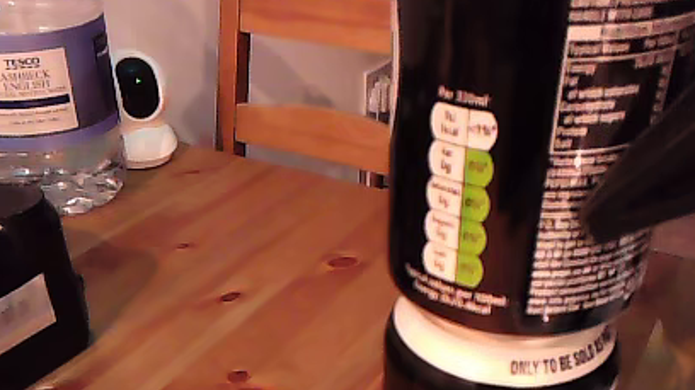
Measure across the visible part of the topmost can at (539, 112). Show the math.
Physical span: about 5.3 cm
Edges: (396, 110), (658, 115)
Span in the image = sqrt((658 - 396)^2 + (115 - 110)^2) = 262 px
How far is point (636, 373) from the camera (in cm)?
54.9
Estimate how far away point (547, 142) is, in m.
0.15
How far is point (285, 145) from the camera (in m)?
0.95
